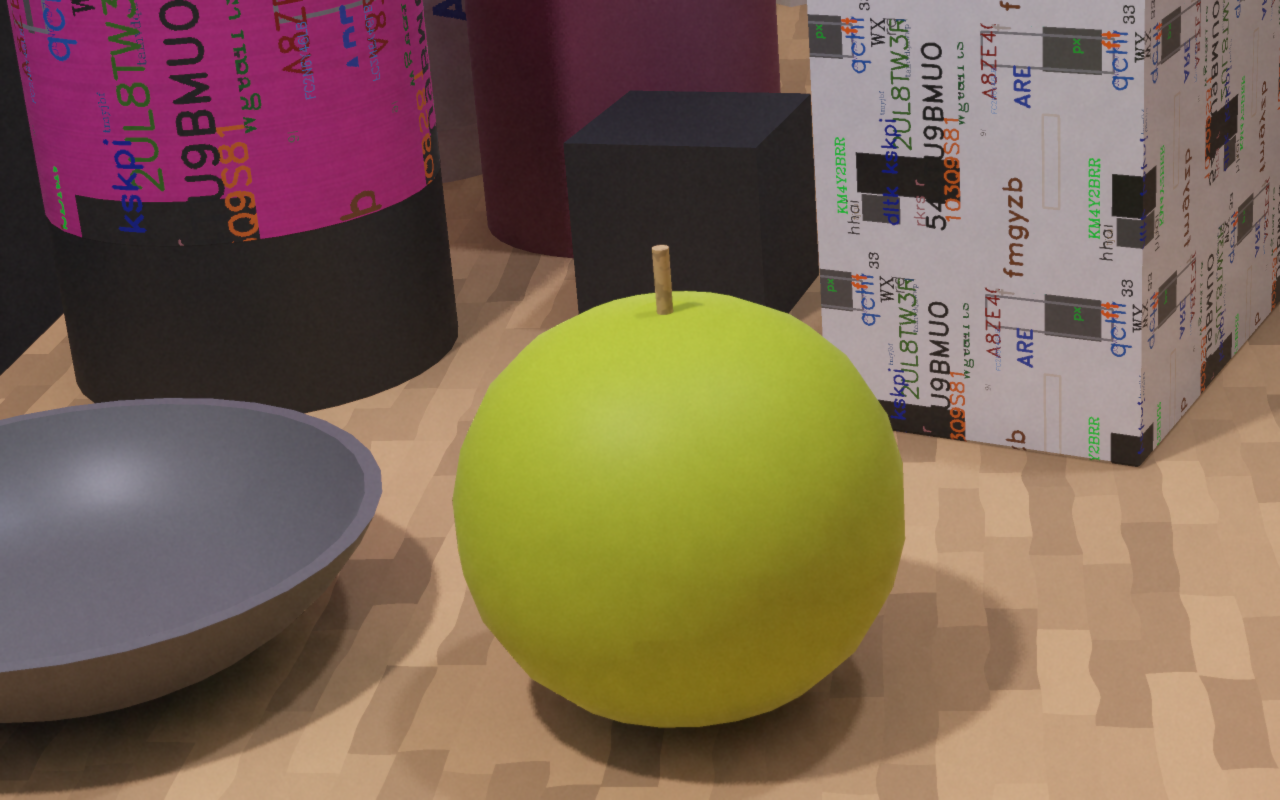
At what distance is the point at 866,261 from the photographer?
444 mm

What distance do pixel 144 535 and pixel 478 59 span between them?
7.62 inches

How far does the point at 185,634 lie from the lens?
0.344 meters

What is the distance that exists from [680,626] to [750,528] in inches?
0.68

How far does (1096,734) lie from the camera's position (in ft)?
1.128

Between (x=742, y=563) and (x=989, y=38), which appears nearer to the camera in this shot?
(x=742, y=563)

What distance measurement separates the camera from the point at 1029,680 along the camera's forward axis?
0.360 meters

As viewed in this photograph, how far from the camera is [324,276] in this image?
48.0 centimetres

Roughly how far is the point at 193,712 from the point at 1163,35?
0.206m

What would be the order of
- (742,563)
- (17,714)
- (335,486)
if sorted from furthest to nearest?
(335,486), (17,714), (742,563)

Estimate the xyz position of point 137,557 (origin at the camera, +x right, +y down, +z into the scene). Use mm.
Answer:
(-92, 29, 418)

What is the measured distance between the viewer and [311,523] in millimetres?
406

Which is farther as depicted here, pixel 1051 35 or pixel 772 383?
pixel 1051 35

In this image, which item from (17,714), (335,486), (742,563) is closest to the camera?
(742,563)

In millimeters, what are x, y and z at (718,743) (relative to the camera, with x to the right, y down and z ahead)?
(12, 53, 350)

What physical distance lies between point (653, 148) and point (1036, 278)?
0.349 feet

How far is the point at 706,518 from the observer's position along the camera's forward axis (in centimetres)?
31.9

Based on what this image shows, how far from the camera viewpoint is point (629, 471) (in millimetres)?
320

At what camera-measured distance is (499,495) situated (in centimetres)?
33.1

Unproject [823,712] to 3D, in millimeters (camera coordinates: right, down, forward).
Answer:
(29, 49, 356)

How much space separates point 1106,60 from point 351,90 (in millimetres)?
158

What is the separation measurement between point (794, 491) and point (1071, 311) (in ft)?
0.401
